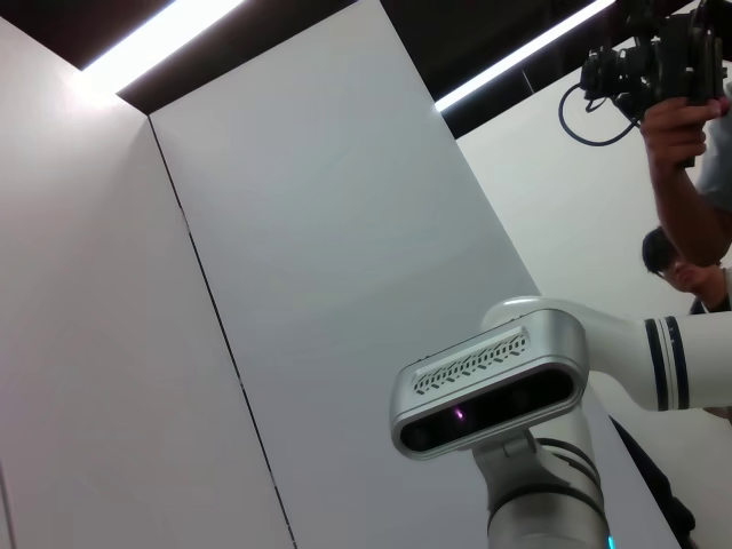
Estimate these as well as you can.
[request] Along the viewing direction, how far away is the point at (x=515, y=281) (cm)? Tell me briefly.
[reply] Somewhere near 98.8 centimetres.
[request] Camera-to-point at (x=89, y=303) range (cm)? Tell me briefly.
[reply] Close to 86.0 centimetres.
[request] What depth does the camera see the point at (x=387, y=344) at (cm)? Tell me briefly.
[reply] Around 103.8 centimetres.
